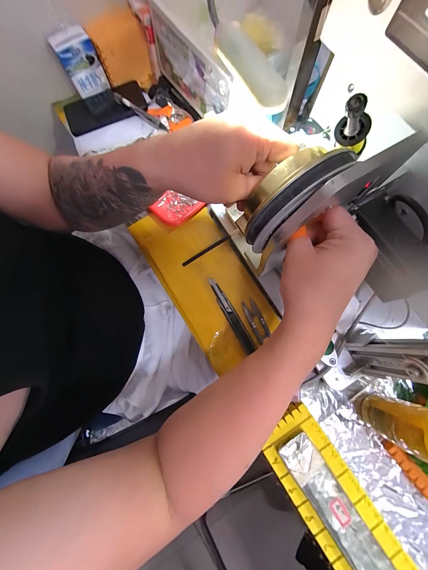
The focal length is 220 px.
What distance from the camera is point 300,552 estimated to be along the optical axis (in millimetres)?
781

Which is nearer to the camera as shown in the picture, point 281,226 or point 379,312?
point 281,226

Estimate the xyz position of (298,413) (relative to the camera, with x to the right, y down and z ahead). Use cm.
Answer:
(11.2, 17.1, 28.7)

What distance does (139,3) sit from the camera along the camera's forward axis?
1.305 ft

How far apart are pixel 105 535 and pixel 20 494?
0.234 feet

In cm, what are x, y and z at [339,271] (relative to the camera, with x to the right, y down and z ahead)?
(10.4, -1.1, 18.0)

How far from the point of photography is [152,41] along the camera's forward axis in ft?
1.387

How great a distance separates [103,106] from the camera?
49.6 centimetres

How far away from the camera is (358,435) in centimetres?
30.6

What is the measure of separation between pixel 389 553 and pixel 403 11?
52.1cm

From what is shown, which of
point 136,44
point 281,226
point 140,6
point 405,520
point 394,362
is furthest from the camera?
point 136,44

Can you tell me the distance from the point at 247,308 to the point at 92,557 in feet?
0.913

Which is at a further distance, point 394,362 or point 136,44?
point 136,44

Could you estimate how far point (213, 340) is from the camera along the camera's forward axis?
1.088ft

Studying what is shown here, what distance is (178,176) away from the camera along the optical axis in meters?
0.198

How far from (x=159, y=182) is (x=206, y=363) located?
1.071 feet

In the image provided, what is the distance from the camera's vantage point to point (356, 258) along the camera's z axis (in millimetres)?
177

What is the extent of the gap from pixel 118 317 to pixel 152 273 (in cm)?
11.4

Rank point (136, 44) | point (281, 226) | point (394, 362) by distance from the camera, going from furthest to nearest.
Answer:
point (136, 44)
point (394, 362)
point (281, 226)

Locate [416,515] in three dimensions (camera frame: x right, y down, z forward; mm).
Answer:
(266, 303, 285)

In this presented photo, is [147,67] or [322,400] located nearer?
[322,400]

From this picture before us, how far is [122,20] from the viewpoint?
16.16 inches

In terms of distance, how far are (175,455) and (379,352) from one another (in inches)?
9.97
